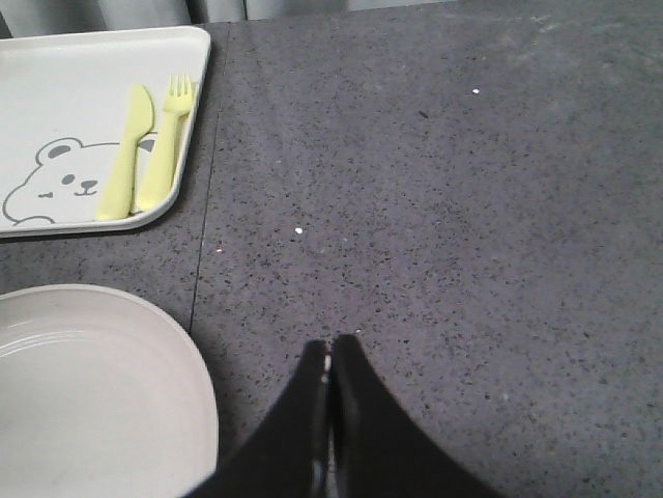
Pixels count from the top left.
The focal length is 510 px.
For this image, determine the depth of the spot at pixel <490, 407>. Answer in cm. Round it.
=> 25 cm
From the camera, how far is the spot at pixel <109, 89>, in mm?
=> 462 mm
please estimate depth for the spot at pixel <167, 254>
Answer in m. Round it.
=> 0.33 m
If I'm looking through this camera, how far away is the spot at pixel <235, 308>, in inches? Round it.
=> 12 in
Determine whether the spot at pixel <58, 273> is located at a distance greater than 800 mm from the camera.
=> nope
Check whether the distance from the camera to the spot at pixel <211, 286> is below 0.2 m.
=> nope
